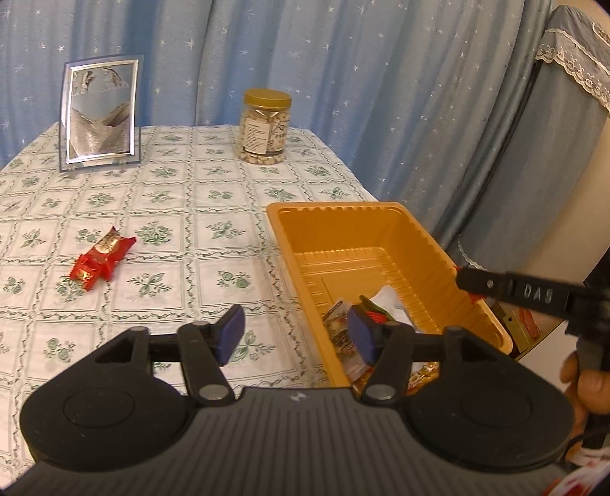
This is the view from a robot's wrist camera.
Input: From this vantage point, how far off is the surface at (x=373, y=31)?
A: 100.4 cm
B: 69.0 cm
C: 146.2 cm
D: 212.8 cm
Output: B
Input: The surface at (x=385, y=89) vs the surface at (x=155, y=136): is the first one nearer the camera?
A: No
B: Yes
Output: A
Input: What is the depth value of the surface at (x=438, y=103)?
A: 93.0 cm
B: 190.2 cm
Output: A
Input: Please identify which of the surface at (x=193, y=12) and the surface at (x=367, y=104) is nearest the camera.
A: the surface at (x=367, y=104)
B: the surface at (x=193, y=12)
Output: B
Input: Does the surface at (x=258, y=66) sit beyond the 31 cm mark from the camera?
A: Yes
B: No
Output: A
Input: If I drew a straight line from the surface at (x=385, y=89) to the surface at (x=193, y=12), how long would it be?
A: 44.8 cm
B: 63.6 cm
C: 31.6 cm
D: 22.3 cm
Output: B
